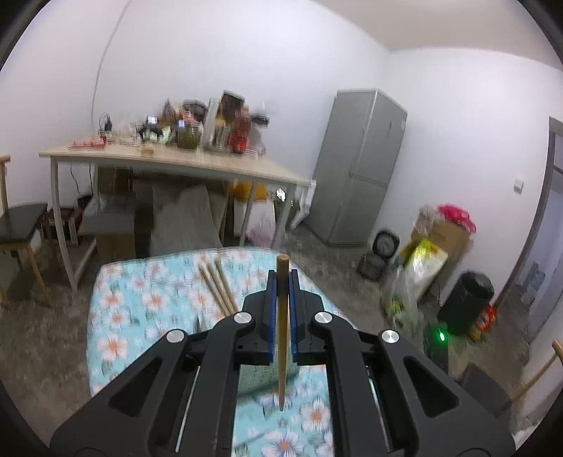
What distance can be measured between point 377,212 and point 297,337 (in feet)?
8.114

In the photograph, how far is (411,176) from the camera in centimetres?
198.4

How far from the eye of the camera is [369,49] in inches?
77.67

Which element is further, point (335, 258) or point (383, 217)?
point (383, 217)

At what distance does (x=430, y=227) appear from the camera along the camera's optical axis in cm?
146.8

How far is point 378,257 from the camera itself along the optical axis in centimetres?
180.6

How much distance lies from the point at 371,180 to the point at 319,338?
2192mm

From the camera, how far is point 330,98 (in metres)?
2.131

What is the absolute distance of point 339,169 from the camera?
2.054m

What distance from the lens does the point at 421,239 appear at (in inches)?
61.28

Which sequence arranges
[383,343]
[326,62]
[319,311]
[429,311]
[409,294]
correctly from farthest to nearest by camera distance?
[326,62]
[429,311]
[409,294]
[319,311]
[383,343]

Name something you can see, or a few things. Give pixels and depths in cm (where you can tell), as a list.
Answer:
- chopstick [281,326]
- flowered turquoise cloth [141,308]: 35.5 cm

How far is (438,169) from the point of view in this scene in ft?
5.541

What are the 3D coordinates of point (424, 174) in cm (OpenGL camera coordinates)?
(145.9, 50.8, -184.4)

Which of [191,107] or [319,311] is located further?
[191,107]

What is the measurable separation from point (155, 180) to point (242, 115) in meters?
0.864

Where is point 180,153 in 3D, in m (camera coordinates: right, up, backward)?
(-0.453, 0.311, -0.850)
